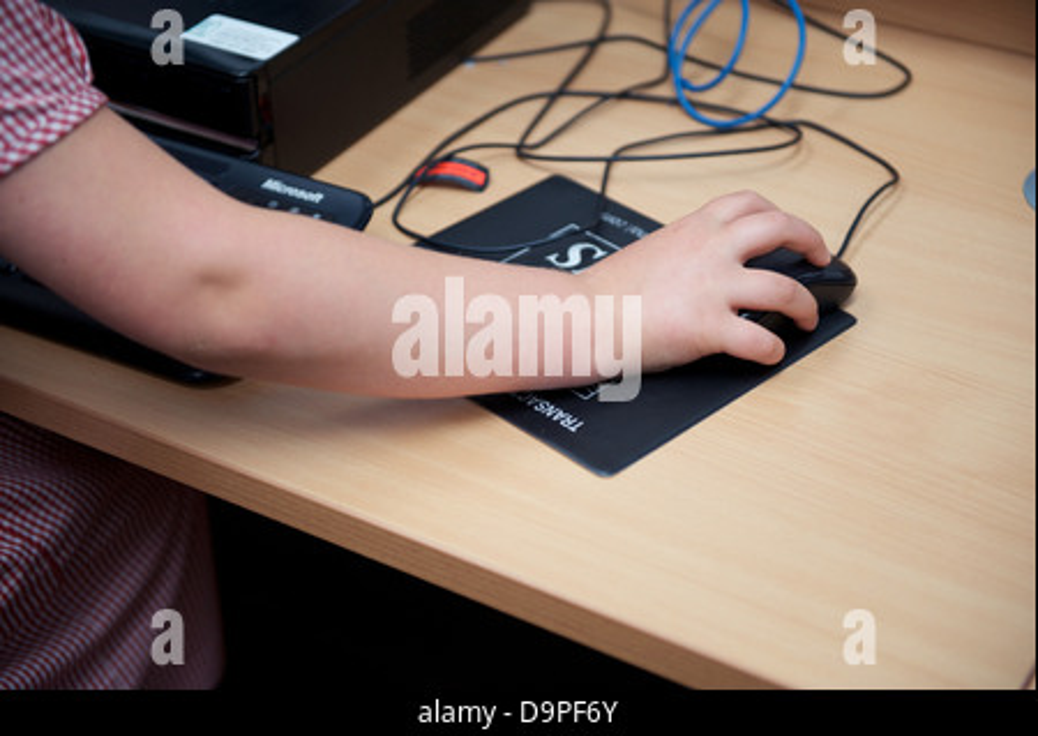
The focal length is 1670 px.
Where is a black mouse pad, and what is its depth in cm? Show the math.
Location: (658, 391)
Edges: (497, 206), (690, 423)
Size in the image = sqrt((690 - 497)**2 + (423 - 206)**2) = 290 px
Real size ~ 17.5 cm
Depth = focal length * real size / size in the image = 1670 * 17.5 / 290 = 100.8 cm
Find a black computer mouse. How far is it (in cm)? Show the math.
Location: (810, 278)
Edges: (746, 266), (856, 280)
Size in the image = sqrt((856 - 746)**2 + (280 - 266)**2) = 111 px
Real size ~ 7.0 cm
Depth = focal length * real size / size in the image = 1670 * 7.0 / 111 = 105.3 cm
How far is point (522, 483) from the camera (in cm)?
94.9
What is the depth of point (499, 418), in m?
0.991
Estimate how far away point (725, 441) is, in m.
0.978
